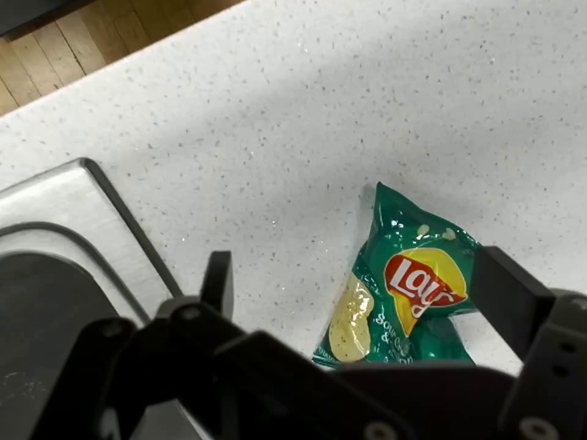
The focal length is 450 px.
How far away from the viewer does the bench at (264,110) sit? -> Approx. 11.8 inches
How far away from the viewer does the green packet at (405,287) sit? -> Approx. 12.0 inches
How far away from the viewer does pixel (449,130) sit? -> Approx. 13.1 inches
How far away from the viewer does pixel (484,55) sit? -> Approx. 12.6 inches
How far away from the viewer does pixel (0,404) sit? -> Approx. 13.2 inches
How far away from the viewer does pixel (457,319) sit? -> Approx. 15.4 inches
Calculate the distance from pixel (524,300) to the bench at (264,110). -> Approx. 8.4 inches
Give an estimate of the distance between pixel (0,404) and the green packet at (405,287). -> Approx. 12.6 inches
